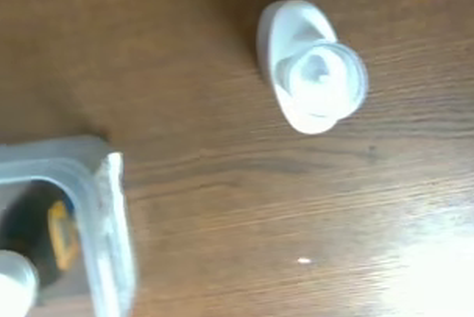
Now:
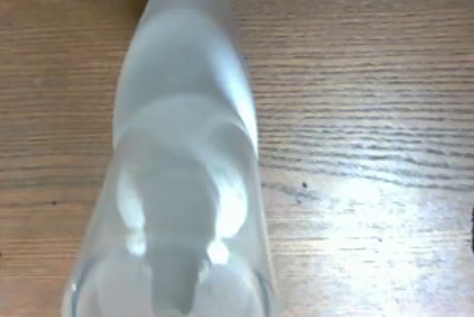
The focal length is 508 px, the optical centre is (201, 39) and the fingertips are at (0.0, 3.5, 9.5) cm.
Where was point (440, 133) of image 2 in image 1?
[455, 97]
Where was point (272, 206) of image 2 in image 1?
[352, 168]
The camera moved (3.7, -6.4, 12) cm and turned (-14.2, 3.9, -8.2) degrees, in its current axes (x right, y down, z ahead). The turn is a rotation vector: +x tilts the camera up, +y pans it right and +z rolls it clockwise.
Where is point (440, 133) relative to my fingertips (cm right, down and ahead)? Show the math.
Match in image 1: (455, 97)
Lens distortion: small
With the camera's turn undone = (455, 97) rotated by (14.2, -3.9, 8.2) degrees = (410, 3)
Disparity in y = 3 - 133 = -130 px
Pixels from centre = 3 - 39 = -36 px
Depth = (focal length · move down - pixels from centre · move ahead) / disparity = (508 · (-6.4) - (-36) · 12) / (-130) = (-3251.2 - (-432)) / (-130) = -2819.2 / (-130) = 21.7 cm
Right of the camera = (x - centre x) · depth / focal length = (440 - 201) · 21.7 / 508 = 10.2 cm
Down from the camera = (y - centre y) · depth / focal length = (133 - 39) · 21.7 / 508 = 4.0 cm
Offset = (right, down, depth) - fingertips = (10.2, 4.0, 21.7) - (0.0, 3.5, 9.5) = (10.2, 0.5, 12.2) cm
Would the fingertips close on that exact spot? no
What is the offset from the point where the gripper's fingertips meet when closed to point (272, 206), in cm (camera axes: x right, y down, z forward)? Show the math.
Match in image 1: (352, 168)
Lens distortion: small
With the camera's turn undone = (352, 168) rotated by (14.2, -3.9, 8.2) degrees = (300, 55)
Disparity in y = 55 - 206 = -151 px
Pixels from centre = 55 - 39 = 16 px
Depth = (focal length · move down - pixels from centre · move ahead) / disparity = (508 · (-6.4) - 16 · 12) / (-151) = (-3251.2 - 192) / (-151) = -3443.2 / (-151) = 22.8 cm
Right of the camera = (x - centre x) · depth / focal length = (272 - 201) · 22.8 / 508 = 3.2 cm
Down from the camera = (y - centre y) · depth / focal length = (206 - 39) · 22.8 / 508 = 7.5 cm
Offset = (right, down, depth) - fingertips = (3.2, 7.5, 22.8) - (0.0, 3.5, 9.5) = (3.2, 4.0, 13.3) cm
Would the fingertips close on that exact spot? no
